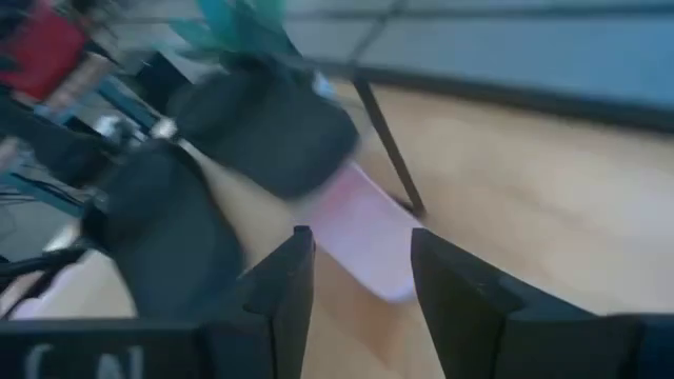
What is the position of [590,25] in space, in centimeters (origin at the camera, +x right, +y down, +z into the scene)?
(108.9, -69.7, 143.3)

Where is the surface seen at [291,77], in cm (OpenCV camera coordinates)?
(-3.8, -9.3, 28.4)

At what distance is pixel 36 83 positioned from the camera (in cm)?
160.0

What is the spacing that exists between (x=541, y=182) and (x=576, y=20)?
163.8 cm

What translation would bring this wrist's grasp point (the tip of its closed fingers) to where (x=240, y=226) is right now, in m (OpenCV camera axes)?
(-0.081, 0.010, 0.141)

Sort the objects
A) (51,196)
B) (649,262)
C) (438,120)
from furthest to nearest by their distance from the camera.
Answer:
(51,196), (438,120), (649,262)

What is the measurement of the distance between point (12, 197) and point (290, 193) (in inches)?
76.80

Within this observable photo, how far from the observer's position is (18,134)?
0.507m

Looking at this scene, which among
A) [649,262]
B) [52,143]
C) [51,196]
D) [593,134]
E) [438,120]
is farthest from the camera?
[51,196]

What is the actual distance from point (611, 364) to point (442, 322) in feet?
0.149

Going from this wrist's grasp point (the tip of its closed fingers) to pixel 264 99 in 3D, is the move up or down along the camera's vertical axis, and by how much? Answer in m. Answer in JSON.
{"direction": "up", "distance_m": 0.091}

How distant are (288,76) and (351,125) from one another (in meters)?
0.101

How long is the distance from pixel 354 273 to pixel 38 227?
208.9cm

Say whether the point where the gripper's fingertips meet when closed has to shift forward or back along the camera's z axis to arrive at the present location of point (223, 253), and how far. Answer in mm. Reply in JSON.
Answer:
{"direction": "forward", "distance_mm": 98}

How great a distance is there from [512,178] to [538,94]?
0.095 metres

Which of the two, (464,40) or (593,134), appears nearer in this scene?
(593,134)

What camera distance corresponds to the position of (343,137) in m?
0.211

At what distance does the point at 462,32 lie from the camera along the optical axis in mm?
1799

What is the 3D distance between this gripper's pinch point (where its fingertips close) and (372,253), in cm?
22.2

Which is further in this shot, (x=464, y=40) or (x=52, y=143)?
(x=464, y=40)

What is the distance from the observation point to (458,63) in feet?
5.532

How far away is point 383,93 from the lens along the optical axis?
486mm

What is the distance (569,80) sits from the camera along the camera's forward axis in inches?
52.67

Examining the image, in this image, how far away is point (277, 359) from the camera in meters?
0.059

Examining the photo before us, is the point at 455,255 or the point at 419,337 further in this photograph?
the point at 419,337

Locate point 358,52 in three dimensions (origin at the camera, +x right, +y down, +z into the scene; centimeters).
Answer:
(14.5, -89.2, 220.7)

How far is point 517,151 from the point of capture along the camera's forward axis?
1.120ft
